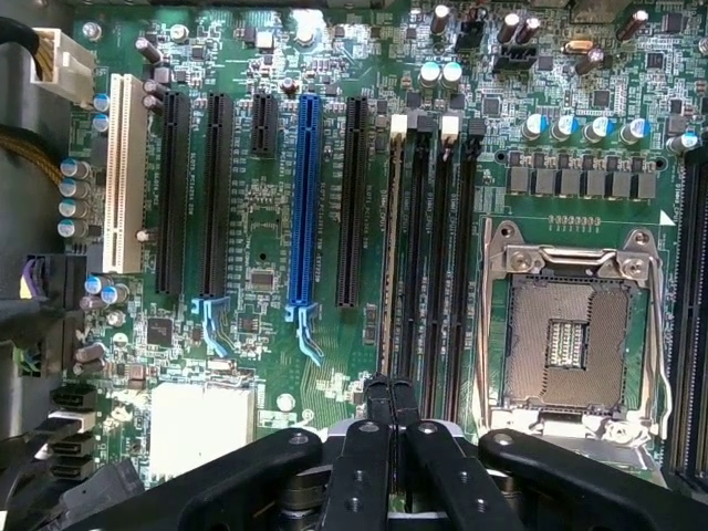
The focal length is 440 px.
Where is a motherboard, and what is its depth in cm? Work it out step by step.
Location: (431, 194)
Edge pixels: (68, 245), (679, 238)
Apparent size = √((679 − 68)² + (245 − 238)²) = 611 px
True size ≈ 27.1 cm
Depth = focal length × true size ÷ apparent size = 440 × 27.1 ÷ 611 = 19.5 cm
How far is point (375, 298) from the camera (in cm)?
19.2
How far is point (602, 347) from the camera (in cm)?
18.4
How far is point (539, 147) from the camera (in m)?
0.185
